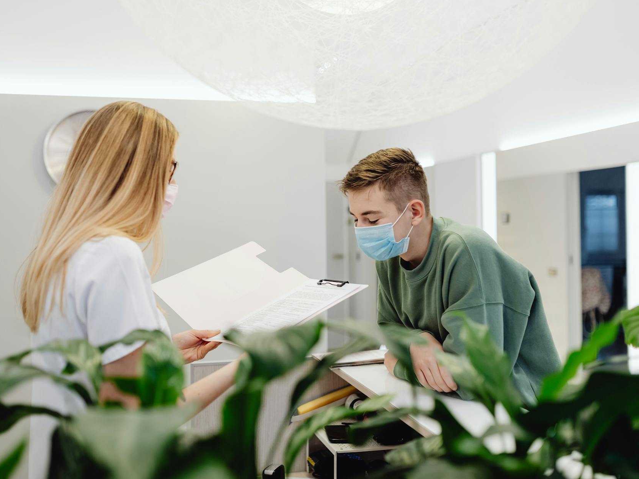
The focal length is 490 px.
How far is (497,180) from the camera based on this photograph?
2.66 meters

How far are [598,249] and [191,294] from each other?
1807mm

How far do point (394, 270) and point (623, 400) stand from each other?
3.66 ft

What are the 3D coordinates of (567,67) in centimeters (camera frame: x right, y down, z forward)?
(109, -75, 221)

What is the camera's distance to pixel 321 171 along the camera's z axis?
2.48 m

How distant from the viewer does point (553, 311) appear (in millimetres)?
2389

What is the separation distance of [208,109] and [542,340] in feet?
5.83

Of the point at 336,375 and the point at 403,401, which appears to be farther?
the point at 336,375

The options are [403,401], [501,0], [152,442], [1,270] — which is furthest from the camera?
[1,270]

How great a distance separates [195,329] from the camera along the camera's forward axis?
3.80ft

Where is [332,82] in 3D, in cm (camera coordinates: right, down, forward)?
(2, -29, 91)

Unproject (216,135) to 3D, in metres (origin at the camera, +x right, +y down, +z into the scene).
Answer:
(-0.50, -0.50, 2.37)

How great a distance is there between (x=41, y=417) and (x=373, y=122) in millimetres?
846

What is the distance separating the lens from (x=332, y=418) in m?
0.48

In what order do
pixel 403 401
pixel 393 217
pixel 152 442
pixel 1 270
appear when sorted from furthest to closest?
pixel 1 270, pixel 393 217, pixel 403 401, pixel 152 442

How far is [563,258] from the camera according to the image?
7.66 ft

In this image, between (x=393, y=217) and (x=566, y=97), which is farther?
(x=566, y=97)

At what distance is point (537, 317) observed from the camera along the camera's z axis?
1.29 metres

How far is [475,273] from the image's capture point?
1.16 m

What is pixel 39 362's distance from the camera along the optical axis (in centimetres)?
89

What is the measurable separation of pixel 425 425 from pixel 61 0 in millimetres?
2299

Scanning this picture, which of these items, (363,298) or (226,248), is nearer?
(226,248)

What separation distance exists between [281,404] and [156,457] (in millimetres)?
1587
